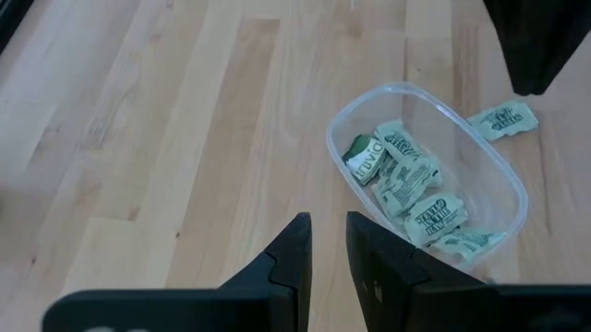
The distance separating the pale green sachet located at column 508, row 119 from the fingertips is 0.248 m.
